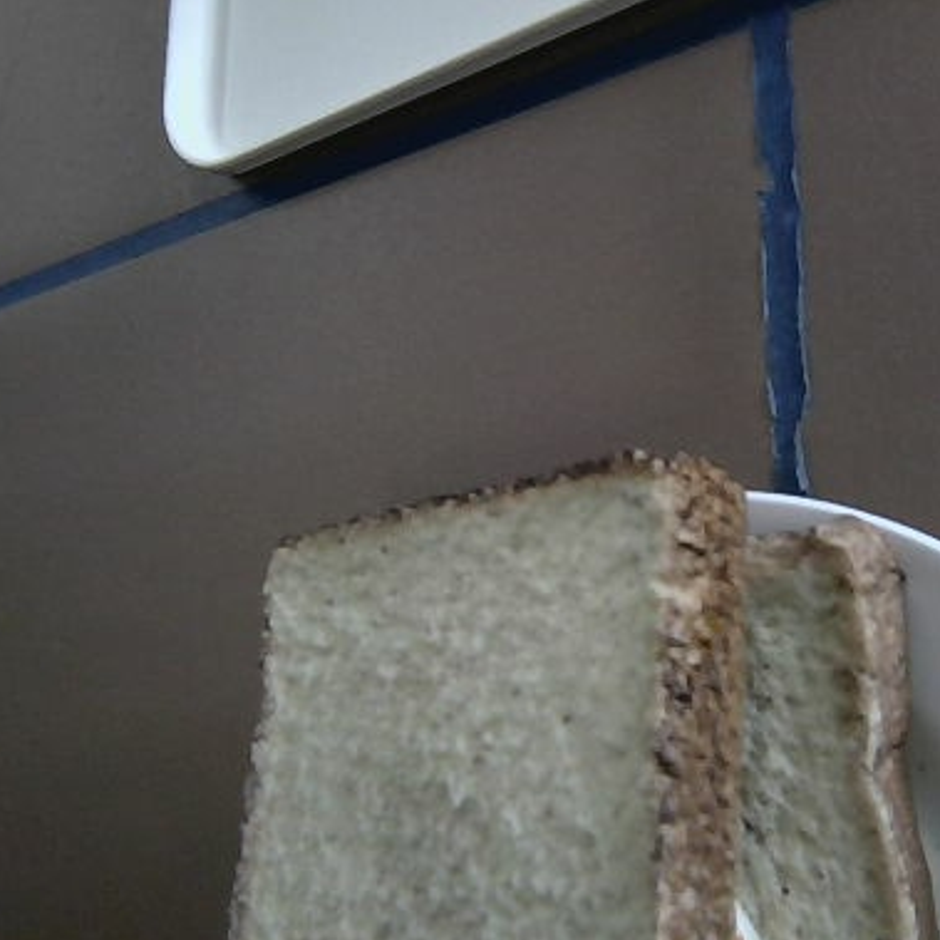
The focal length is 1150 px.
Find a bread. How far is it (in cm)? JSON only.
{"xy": [492, 832], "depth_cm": 15.0}
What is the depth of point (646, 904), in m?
0.14
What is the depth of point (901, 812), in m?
0.18
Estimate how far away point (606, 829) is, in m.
0.14
